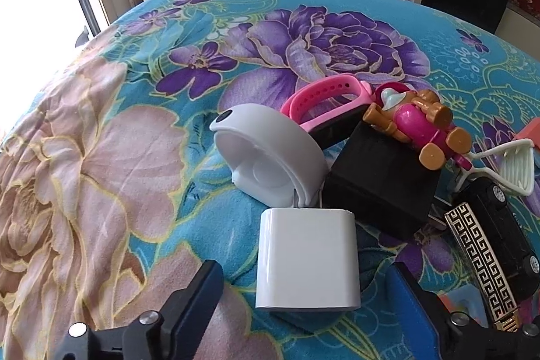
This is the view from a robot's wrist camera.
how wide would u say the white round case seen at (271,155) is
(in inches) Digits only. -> 2.3
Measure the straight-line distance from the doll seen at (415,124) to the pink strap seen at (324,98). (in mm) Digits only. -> 76
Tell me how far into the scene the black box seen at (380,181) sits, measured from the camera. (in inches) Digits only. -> 4.7
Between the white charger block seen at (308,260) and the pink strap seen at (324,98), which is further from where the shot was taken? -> pink strap
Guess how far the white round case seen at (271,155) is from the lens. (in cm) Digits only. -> 10.5
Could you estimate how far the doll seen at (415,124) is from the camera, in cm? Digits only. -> 11.7
